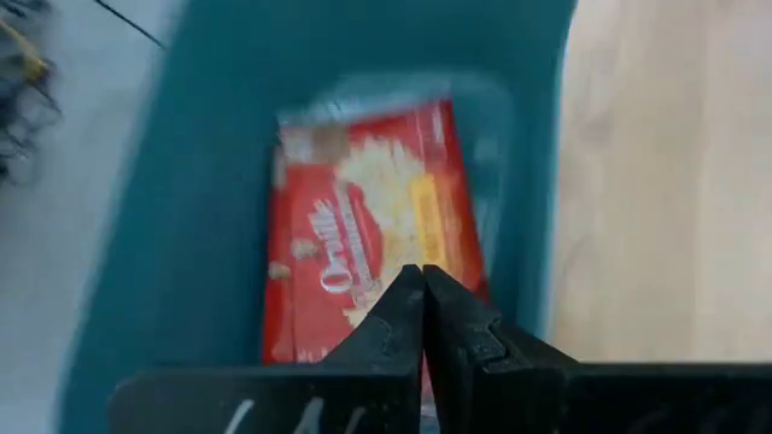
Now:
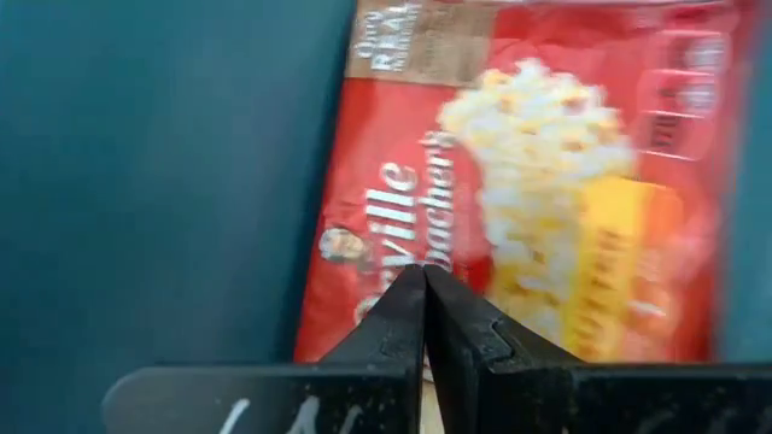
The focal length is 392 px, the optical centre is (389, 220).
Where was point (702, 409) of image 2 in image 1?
on the gripper
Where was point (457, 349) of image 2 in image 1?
on the gripper
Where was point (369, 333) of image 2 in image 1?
on the gripper
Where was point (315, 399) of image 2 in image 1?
on the gripper
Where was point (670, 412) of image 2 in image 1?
on the gripper
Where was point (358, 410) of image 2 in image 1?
on the gripper
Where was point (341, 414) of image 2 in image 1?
on the gripper
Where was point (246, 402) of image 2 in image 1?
on the gripper
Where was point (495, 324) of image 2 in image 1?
on the gripper
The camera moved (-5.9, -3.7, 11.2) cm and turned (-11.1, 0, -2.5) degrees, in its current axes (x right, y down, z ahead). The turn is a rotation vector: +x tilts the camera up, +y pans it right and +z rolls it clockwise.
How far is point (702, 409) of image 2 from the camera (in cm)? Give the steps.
In image 1: it moves with the camera, so can't triangulate
Depth ≈ 3.5 cm
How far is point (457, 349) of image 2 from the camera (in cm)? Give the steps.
In image 1: it moves with the camera, so can't triangulate
Depth ≈ 7.1 cm
